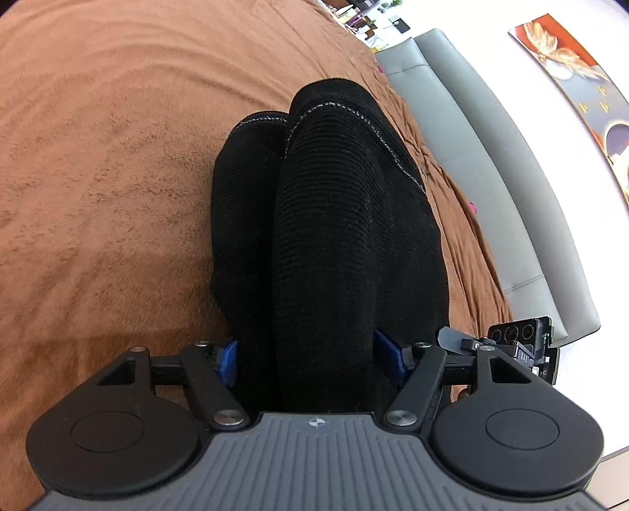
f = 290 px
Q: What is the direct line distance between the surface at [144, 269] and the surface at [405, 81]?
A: Approximately 168.8 cm
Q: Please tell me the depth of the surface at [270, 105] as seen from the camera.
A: Approximately 30.6 cm
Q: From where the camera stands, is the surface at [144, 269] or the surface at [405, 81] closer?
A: The surface at [144, 269]
